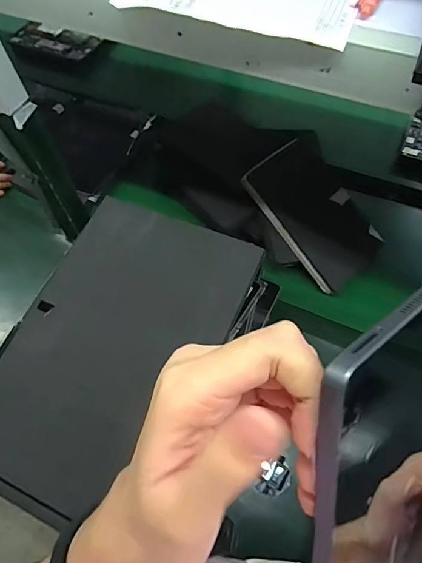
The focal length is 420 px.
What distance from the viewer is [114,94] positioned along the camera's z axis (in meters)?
1.250

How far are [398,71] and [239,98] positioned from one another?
0.972 meters

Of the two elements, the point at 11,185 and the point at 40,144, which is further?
the point at 11,185

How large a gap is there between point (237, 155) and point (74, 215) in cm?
32.6

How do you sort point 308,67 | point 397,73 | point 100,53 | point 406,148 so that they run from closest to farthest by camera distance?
point 397,73
point 308,67
point 406,148
point 100,53

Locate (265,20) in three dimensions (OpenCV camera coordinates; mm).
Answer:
(45, -216, 344)

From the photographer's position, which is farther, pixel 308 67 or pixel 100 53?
pixel 100 53

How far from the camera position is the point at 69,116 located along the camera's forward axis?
101.6 centimetres

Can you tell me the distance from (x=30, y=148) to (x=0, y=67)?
4.52 inches

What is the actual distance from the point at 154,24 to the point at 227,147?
44.2cm

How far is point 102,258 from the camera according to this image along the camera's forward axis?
613 millimetres

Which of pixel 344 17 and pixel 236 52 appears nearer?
pixel 344 17

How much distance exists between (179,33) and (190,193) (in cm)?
45.1

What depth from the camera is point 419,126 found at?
92.6 centimetres

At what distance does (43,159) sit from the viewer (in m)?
0.650

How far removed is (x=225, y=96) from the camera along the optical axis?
4.028ft

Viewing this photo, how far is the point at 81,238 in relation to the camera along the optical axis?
0.627 m

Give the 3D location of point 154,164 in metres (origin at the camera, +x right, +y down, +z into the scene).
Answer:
(-0.120, -0.250, 0.898)

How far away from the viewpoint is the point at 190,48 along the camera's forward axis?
39.5 centimetres

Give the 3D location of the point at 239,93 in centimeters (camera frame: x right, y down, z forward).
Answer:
(8.4, -54.8, 121.4)

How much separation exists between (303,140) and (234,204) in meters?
0.177

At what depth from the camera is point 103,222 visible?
0.622 meters

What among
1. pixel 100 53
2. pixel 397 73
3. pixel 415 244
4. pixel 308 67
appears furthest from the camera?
pixel 100 53
